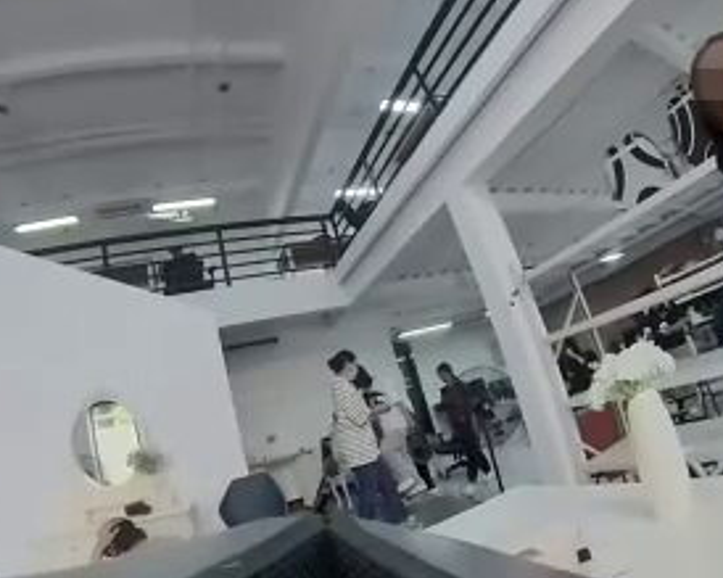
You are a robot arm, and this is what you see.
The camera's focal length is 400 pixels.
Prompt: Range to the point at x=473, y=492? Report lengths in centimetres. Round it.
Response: 381 cm

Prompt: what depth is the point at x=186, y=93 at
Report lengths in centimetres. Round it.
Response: 558 cm

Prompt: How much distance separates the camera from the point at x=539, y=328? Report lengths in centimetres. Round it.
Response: 248 cm

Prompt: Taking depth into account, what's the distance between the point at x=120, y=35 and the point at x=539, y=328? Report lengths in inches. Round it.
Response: 239 in

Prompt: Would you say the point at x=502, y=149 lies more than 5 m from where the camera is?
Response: No

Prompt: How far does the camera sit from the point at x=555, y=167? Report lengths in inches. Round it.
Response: 136 in

